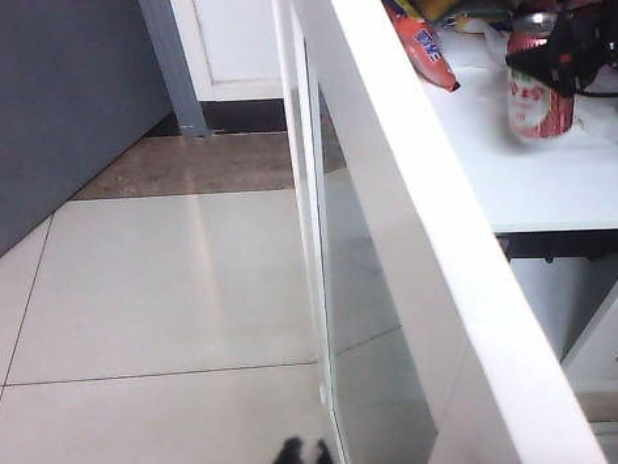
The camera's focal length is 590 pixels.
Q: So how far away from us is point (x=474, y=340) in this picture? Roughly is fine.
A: About 13 cm
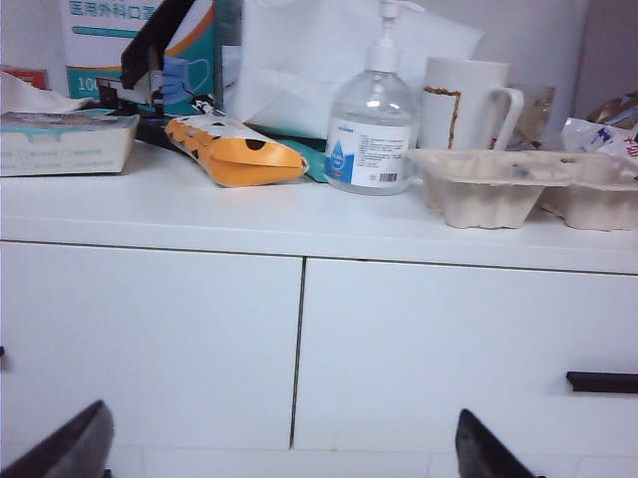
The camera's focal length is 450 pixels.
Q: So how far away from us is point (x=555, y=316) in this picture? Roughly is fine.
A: About 35 cm
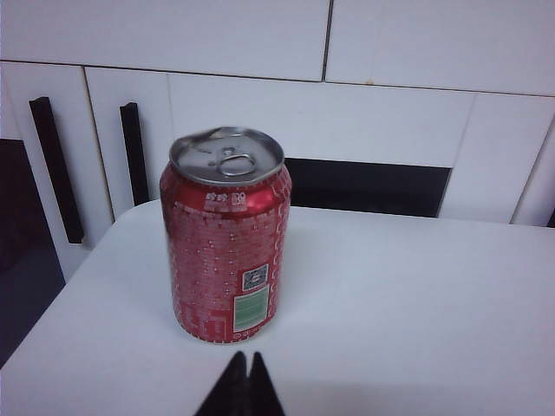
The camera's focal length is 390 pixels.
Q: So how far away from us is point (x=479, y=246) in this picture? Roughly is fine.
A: About 33 cm
